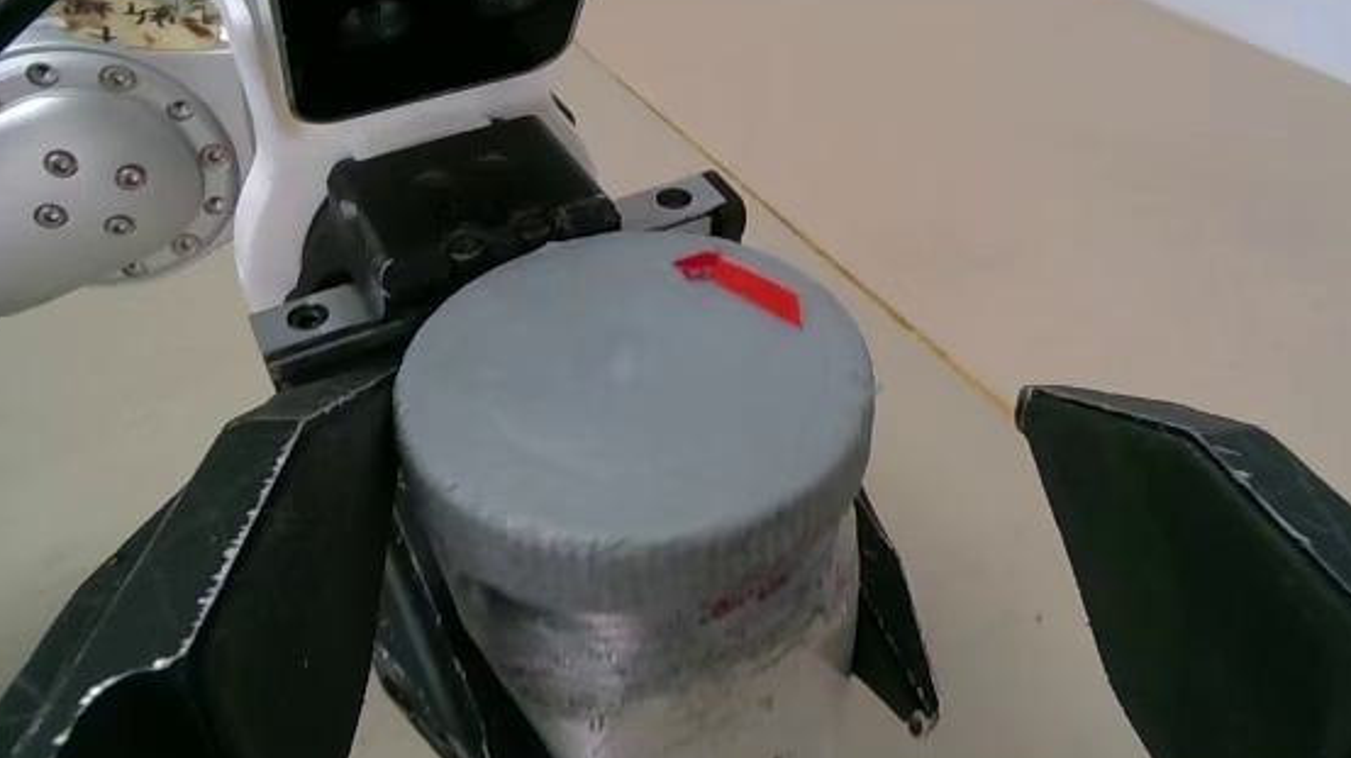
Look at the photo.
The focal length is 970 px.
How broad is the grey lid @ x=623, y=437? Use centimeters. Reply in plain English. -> In reality, the grey lid @ x=623, y=437 is 4 centimetres wide.
